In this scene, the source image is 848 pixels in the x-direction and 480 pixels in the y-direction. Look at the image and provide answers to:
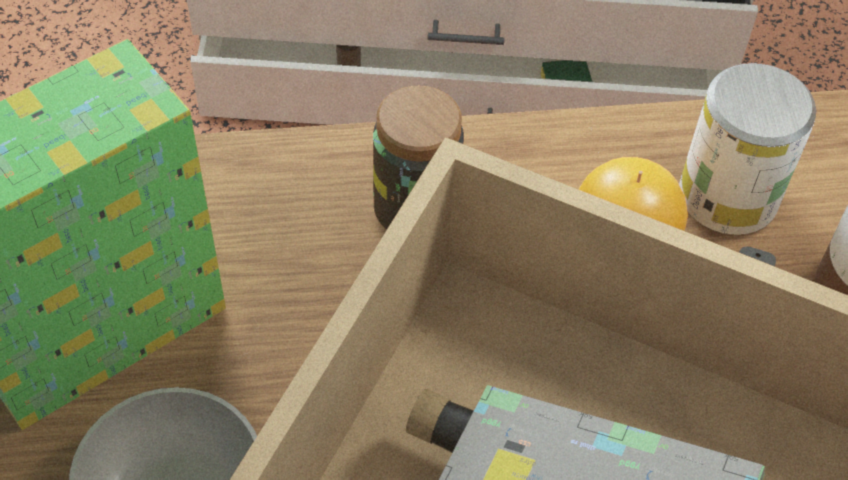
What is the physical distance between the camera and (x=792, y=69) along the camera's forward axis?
2.096m

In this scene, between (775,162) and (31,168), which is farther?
(775,162)

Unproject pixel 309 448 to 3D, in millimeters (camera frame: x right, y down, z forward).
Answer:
(-68, 124, 774)

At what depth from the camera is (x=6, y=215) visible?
694 millimetres

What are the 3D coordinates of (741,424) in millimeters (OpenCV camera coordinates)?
(209, 122, 858)

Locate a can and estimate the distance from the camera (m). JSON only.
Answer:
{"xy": [746, 147], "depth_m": 0.868}

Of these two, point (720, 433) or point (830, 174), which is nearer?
point (720, 433)

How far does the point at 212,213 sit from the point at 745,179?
1.246 feet

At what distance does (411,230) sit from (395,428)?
0.139 m

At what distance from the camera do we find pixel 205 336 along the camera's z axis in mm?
889

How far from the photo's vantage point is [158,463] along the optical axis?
0.829 meters

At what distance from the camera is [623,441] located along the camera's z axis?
0.750 m

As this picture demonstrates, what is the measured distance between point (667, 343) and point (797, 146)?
159mm

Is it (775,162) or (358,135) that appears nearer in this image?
(775,162)

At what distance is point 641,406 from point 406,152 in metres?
0.229

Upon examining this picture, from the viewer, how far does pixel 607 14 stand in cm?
180.2

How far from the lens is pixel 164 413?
2.733 feet

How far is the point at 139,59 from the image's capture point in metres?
0.752
